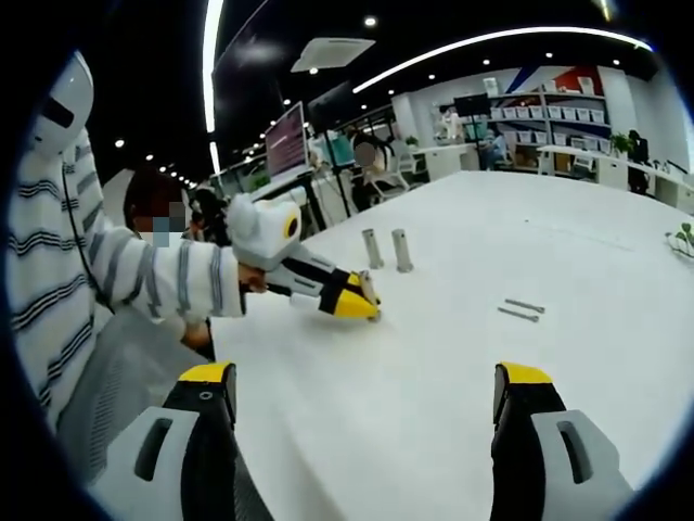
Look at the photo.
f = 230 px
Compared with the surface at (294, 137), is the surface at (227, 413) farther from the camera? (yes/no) No.
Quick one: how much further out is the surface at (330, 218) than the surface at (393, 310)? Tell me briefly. By about 191.7 cm.
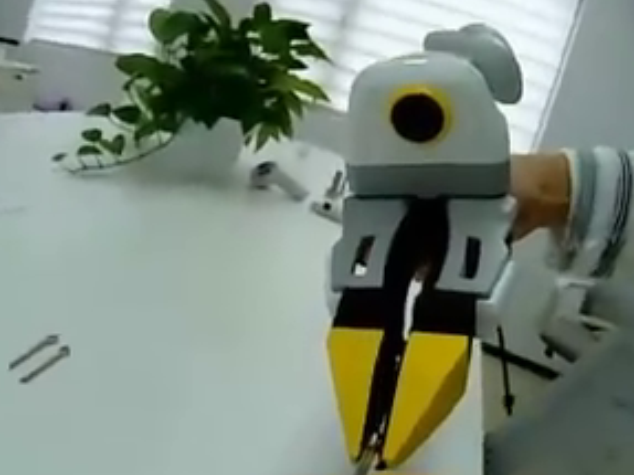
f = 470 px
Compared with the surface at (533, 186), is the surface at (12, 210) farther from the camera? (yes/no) Yes.
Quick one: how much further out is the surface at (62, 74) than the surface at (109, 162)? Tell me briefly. By about 238.2 cm.
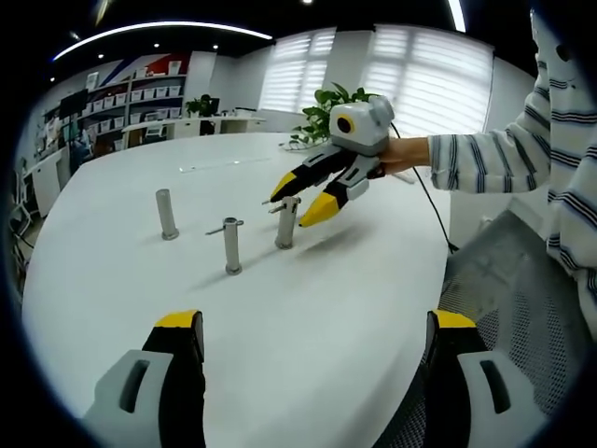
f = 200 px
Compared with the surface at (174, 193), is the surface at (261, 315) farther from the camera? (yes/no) No.
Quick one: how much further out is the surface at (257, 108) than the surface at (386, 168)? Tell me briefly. By about 340.2 cm.
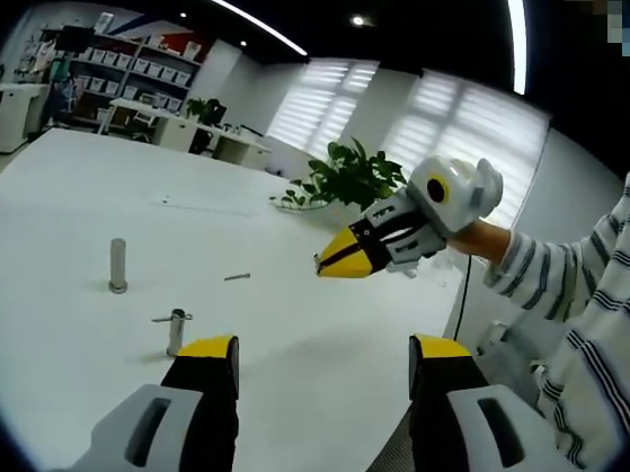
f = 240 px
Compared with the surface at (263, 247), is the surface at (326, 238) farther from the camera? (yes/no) Yes.
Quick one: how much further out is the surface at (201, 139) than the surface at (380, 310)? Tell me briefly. By about 287.9 cm.
